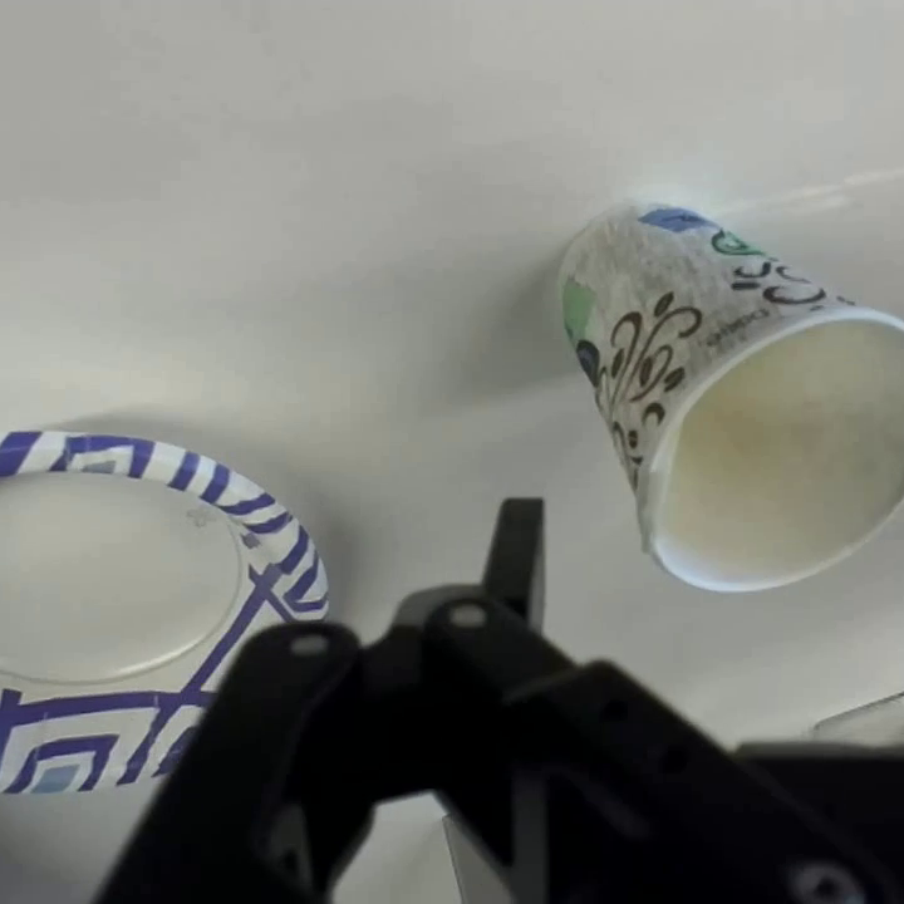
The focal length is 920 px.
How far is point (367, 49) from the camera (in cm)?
25.2
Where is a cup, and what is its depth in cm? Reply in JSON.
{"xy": [696, 339], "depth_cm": 22.7}
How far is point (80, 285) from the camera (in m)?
0.263
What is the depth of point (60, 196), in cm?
24.8
